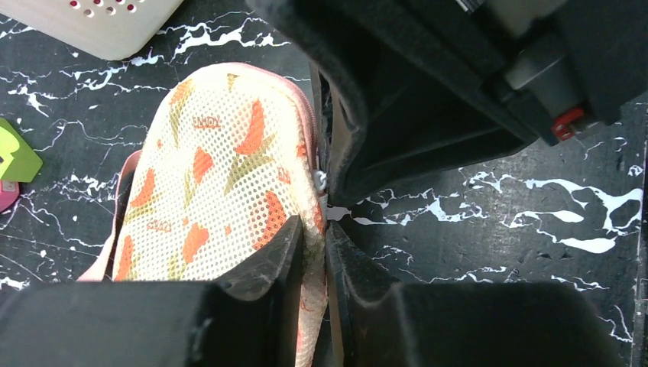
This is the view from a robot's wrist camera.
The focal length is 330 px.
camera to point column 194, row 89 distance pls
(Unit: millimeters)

174 mm

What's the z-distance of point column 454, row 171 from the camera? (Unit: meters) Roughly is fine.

0.21 m

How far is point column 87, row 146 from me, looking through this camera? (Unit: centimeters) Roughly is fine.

30 cm

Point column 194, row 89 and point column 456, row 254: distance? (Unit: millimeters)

182 mm

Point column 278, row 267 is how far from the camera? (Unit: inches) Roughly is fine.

4 in

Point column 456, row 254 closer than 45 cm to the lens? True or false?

True

